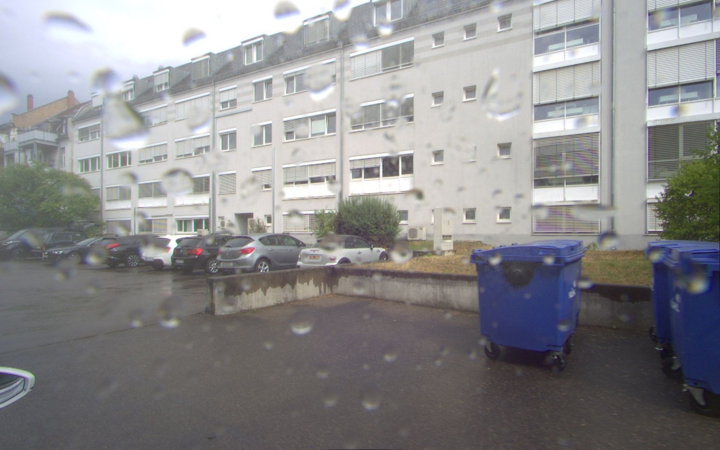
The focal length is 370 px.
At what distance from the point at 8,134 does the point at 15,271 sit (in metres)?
46.9

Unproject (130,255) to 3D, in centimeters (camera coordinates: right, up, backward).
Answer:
(-1044, -105, -1674)

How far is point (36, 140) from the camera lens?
38.2 m

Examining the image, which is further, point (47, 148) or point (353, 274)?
point (47, 148)

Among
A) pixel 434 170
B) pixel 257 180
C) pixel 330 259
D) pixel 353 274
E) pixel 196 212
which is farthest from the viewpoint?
pixel 196 212

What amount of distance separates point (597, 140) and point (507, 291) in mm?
15743

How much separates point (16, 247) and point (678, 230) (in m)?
31.7

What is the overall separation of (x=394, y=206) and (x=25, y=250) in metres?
21.8

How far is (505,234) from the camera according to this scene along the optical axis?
18.2 metres

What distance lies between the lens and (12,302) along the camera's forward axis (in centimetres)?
793

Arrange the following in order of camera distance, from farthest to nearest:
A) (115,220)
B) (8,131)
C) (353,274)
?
(8,131), (115,220), (353,274)

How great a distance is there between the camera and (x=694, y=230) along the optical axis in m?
11.1

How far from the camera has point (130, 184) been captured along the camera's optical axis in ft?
112

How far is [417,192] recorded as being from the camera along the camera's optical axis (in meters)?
20.4

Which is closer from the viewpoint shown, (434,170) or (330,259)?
(330,259)

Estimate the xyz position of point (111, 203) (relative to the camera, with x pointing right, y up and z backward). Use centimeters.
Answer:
(-2405, 264, -3562)

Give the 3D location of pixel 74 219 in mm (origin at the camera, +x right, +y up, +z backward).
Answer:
(-27689, 1126, -35612)

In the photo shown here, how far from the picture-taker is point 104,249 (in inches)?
635

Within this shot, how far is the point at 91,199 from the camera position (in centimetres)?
3351

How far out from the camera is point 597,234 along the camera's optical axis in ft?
53.7

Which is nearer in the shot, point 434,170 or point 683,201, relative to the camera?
point 683,201

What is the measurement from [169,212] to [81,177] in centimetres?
1091

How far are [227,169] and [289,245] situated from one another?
1685cm
